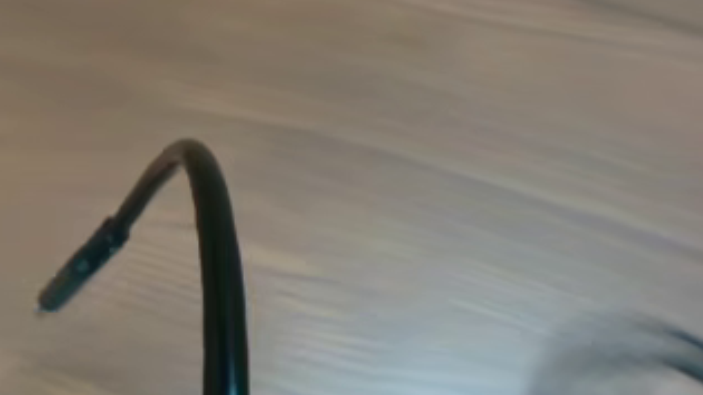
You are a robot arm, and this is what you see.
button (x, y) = Can't see any button.
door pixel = No door in this image.
